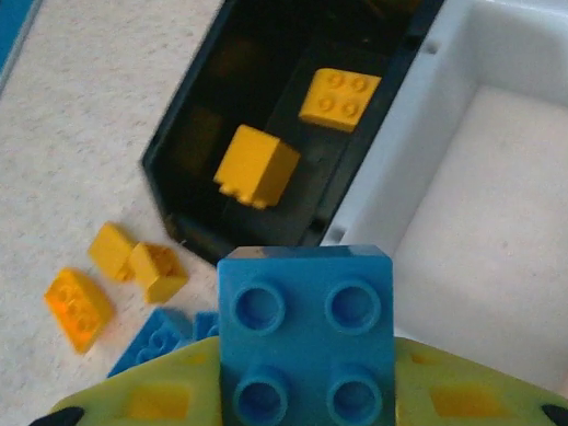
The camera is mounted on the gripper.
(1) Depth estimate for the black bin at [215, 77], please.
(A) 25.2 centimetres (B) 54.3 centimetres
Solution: A
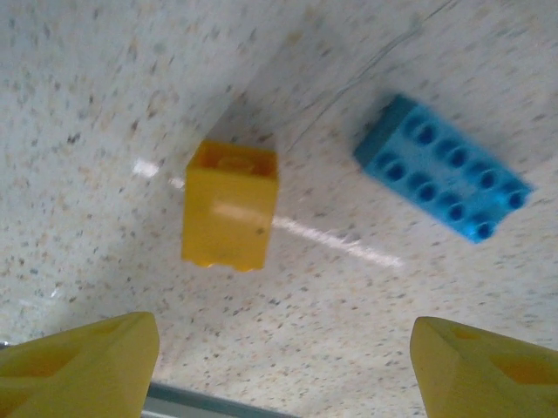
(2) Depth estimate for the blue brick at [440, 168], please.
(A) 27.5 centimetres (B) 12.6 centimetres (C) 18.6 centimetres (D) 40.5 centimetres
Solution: B
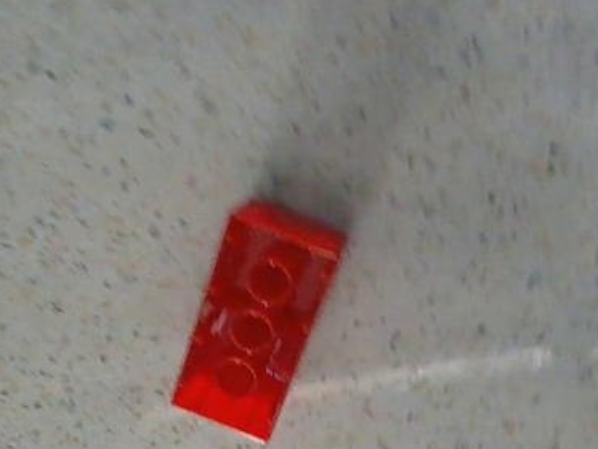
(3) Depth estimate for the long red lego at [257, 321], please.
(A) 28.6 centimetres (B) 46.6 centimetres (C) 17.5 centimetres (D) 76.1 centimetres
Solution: C
